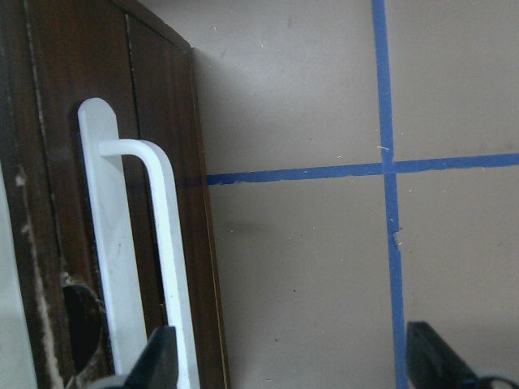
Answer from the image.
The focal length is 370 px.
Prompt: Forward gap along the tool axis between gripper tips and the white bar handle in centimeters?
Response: Looks like 3.0 centimeters.

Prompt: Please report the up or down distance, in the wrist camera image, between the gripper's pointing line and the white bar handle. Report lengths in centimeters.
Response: Approximately 7.9 centimeters up.

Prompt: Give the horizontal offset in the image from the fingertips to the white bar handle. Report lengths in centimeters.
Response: That's 8.9 centimeters left.

